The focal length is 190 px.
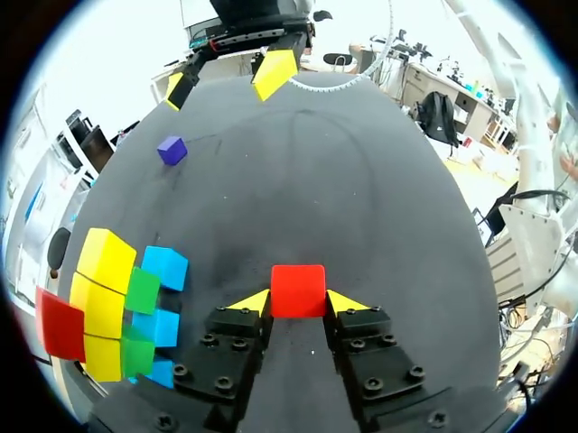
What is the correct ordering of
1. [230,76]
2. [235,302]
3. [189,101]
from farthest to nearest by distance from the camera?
[230,76], [189,101], [235,302]

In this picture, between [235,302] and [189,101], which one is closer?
[235,302]

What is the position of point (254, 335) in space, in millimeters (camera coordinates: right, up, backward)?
(-18, -47, -66)

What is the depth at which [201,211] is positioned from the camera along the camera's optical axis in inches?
7.10

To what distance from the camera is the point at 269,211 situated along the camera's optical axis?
0.179m

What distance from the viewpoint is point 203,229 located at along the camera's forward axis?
16.9cm

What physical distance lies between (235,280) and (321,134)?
0.703 feet

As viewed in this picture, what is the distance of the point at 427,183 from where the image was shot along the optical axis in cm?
20.1

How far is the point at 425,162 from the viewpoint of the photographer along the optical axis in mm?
223

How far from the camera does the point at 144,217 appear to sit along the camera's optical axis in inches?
7.00

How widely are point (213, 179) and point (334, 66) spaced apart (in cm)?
191.8

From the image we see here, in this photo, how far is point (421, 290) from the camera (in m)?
0.134

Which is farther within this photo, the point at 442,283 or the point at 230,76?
the point at 230,76

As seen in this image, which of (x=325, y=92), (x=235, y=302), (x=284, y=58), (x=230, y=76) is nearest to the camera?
(x=284, y=58)

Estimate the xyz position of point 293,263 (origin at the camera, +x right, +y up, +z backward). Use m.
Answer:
(-0.004, -0.035, -0.151)

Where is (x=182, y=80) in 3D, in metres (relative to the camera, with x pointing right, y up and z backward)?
(-0.108, 0.132, -0.118)

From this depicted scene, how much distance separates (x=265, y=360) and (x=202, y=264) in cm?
9.6

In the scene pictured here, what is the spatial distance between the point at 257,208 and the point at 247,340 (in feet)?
0.434

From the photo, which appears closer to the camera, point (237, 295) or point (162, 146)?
point (237, 295)

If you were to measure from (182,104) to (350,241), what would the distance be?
20.5cm

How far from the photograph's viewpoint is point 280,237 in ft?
0.538

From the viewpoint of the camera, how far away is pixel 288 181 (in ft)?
0.650

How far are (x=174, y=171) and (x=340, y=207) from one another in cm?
22.1
